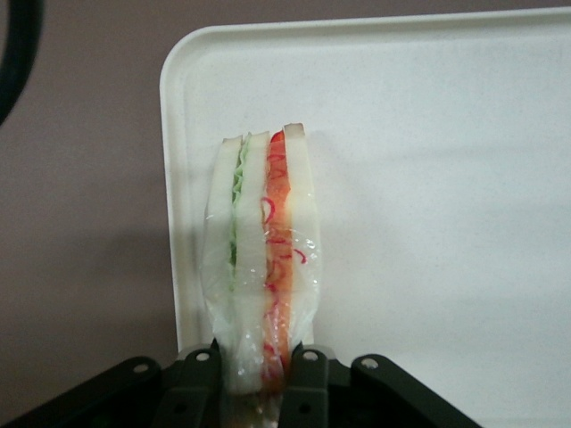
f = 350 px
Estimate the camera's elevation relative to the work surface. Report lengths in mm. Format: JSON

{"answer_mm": 217}

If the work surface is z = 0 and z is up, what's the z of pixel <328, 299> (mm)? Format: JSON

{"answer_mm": 0}

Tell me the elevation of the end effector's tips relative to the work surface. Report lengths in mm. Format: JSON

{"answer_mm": 61}

